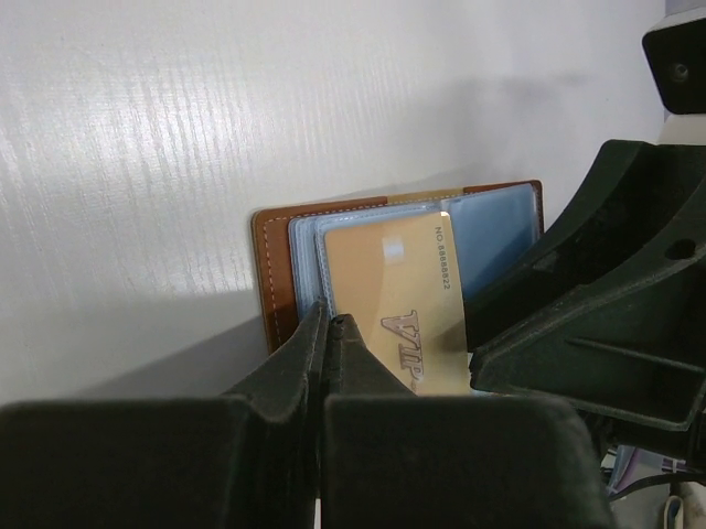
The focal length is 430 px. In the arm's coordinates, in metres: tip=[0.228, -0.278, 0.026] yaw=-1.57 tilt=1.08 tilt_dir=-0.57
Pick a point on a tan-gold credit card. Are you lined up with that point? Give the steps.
Tan-gold credit card: pixel (395, 280)
Spot straight below the gripper: (311, 319)
Offset right in the picture ≈ 0.024 m
Offset up in the picture ≈ 0.014 m
Picture right, in the arm's axes = (cos(yaw), sin(yaw)) = (cos(-1.57), sin(-1.57)) = (0.001, -1.000)
Picture up, in the arm's axes = (-sin(yaw), cos(yaw)) = (1.000, 0.001)
Move = offset right · picture right + offset up · picture up = 0.024 · (0.001, -1.000) + 0.014 · (1.000, 0.001) = (0.014, -0.024) m
Goal = tip + move = (0.228, -0.278) + (0.014, -0.024) = (0.242, -0.302) m
Distance to move = √(0.014² + (-0.024)²) = 0.028 m
Lined up (within 0.02 m)? 0.028 ≥ 0.02, so no
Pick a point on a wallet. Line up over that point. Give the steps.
Wallet: pixel (496, 219)
Spot straight below the gripper: (311, 319)
Offset right in the picture ≈ 0.081 m
Offset up in the picture ≈ 0.039 m
Picture right, in the arm's axes = (cos(yaw), sin(yaw)) = (cos(-1.57), sin(-1.57)) = (0.001, -1.000)
Picture up, in the arm's axes = (-sin(yaw), cos(yaw)) = (1.000, 0.001)
Move = offset right · picture right + offset up · picture up = 0.081 · (0.001, -1.000) + 0.039 · (1.000, 0.001) = (0.039, -0.081) m
Goal = tip + move = (0.228, -0.278) + (0.039, -0.081) = (0.267, -0.359) m
Distance to move = √(0.039² + (-0.081)²) = 0.090 m
Lined up before moving (within 0.02 m)? 0.090 ≥ 0.02, so no
